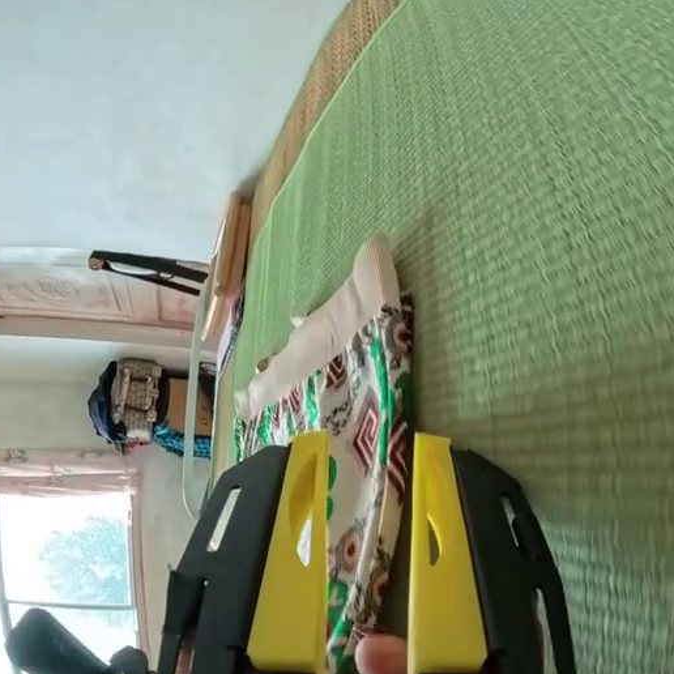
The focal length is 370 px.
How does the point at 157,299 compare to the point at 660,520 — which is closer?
the point at 660,520

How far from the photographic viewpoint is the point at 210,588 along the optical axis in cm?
6.0

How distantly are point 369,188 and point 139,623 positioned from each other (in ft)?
13.007

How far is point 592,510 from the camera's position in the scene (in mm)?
93

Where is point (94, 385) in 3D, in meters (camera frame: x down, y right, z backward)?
(0.306, -2.202, -2.948)

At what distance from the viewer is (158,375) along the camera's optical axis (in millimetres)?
2494

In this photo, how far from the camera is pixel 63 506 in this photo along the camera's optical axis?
8.688 feet

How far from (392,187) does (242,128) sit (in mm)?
782

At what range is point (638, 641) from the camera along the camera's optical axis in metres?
0.057

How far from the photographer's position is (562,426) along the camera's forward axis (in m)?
0.115

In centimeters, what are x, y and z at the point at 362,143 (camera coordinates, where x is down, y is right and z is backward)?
(-20.8, 2.2, -37.3)

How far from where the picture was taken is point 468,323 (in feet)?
0.588

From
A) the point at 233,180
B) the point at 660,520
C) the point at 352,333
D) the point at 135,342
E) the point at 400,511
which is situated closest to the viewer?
the point at 660,520

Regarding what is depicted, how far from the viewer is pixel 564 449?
111 millimetres

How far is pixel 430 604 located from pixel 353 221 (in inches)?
13.33

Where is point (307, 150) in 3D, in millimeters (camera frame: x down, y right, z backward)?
(-308, -51, -584)

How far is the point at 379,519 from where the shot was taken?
0.587 feet

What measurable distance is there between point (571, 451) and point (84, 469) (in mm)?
3611

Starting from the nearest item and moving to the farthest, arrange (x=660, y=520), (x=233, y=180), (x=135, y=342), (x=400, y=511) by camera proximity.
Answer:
(x=660, y=520) → (x=400, y=511) → (x=233, y=180) → (x=135, y=342)

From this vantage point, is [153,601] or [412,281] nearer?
[412,281]

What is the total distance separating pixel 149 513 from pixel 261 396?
3164 mm

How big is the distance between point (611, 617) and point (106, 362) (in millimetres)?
3061
